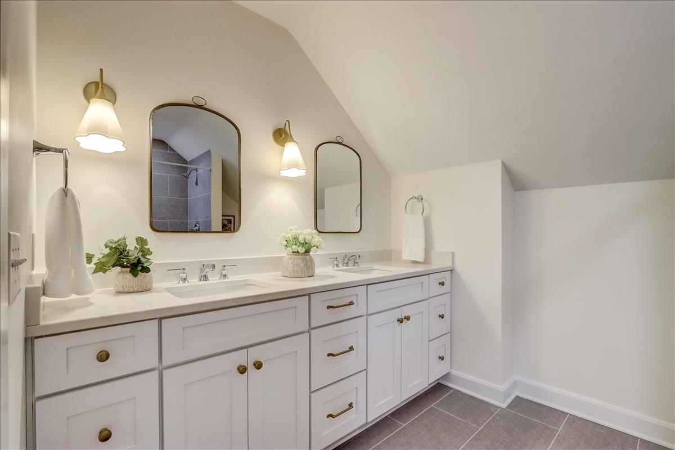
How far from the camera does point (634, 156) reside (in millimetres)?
1787

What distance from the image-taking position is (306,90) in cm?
230

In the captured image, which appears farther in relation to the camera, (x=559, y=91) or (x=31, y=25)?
(x=559, y=91)

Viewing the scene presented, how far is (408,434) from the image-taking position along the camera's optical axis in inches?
72.1

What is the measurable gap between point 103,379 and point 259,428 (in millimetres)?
634

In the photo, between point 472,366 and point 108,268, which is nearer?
point 108,268

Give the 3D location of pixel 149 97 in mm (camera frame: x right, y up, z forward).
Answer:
(-948, 647, 1613)

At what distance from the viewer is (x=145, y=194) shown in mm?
1596

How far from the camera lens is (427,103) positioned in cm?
215

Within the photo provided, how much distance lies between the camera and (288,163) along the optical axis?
6.65 ft

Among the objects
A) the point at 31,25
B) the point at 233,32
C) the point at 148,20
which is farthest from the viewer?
the point at 233,32

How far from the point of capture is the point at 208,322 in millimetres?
1203

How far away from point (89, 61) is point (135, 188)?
0.59 meters

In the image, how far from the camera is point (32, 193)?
1146mm

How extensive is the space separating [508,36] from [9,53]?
190cm

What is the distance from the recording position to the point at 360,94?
92.9 inches

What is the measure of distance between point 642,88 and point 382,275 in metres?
1.58

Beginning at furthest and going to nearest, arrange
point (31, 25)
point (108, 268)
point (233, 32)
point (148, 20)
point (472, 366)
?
point (472, 366), point (233, 32), point (148, 20), point (108, 268), point (31, 25)

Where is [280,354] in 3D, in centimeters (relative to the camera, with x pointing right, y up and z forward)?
(-25, -57, 139)

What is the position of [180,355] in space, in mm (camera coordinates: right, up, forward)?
(-557, -465, 1136)

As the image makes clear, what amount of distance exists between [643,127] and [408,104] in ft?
4.21

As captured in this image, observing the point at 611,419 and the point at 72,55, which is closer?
the point at 72,55

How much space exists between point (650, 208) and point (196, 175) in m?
2.60
